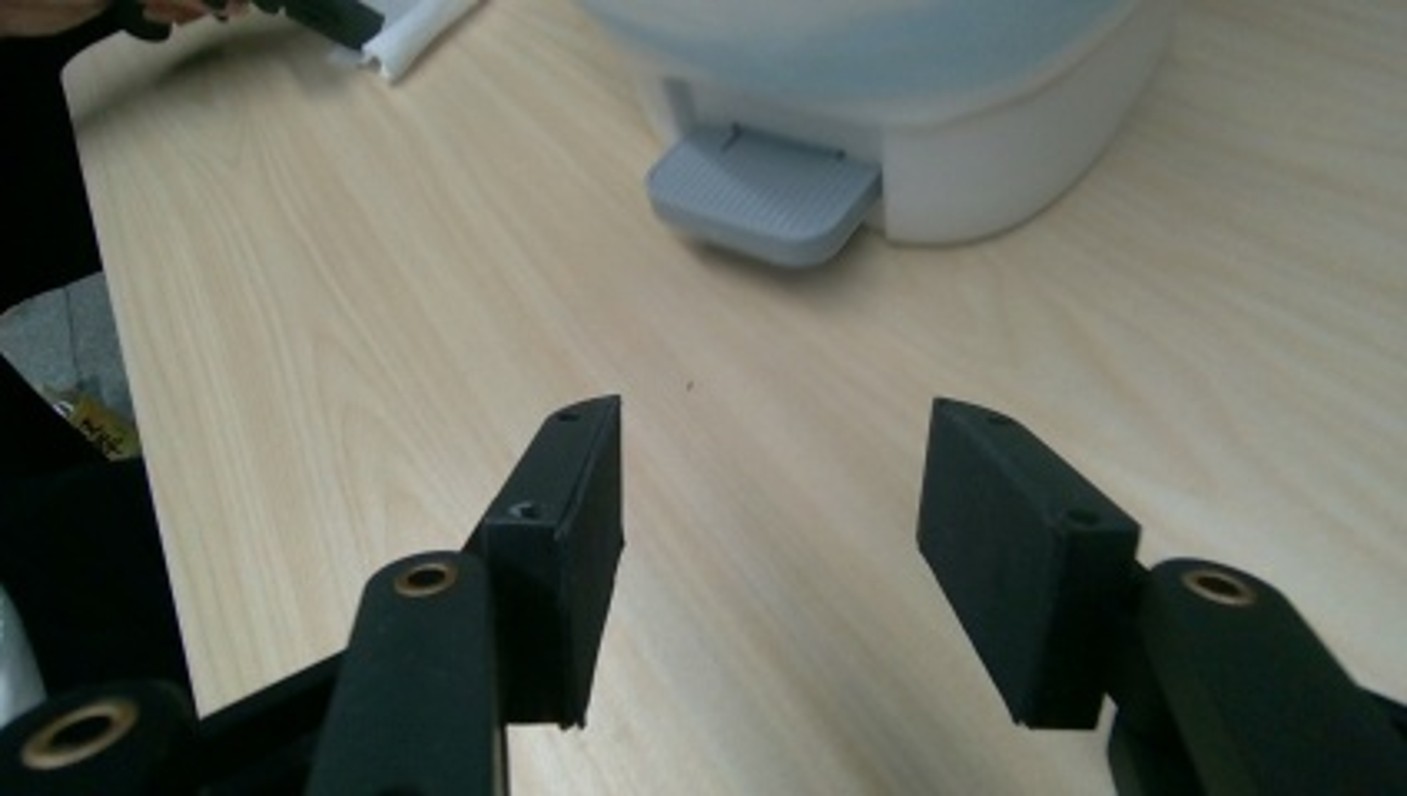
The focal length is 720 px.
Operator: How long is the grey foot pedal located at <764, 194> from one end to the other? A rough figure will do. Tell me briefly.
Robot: Probably 7 centimeters.
